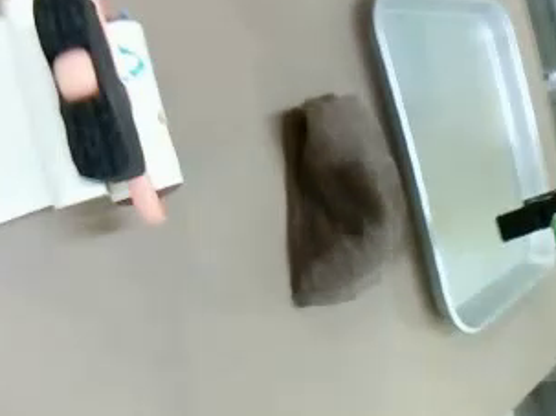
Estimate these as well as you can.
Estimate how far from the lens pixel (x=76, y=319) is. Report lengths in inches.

Pixel (x=76, y=319) sits about 15.2 inches away.

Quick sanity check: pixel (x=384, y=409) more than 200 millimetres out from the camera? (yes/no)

yes

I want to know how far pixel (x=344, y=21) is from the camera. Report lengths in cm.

It's 62.1 centimetres away.

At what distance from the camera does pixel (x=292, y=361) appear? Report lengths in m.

Maybe 0.507 metres.

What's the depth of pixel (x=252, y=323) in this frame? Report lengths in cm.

About 48.4 centimetres.

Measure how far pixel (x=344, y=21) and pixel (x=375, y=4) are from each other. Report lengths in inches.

Approximately 1.4 inches.

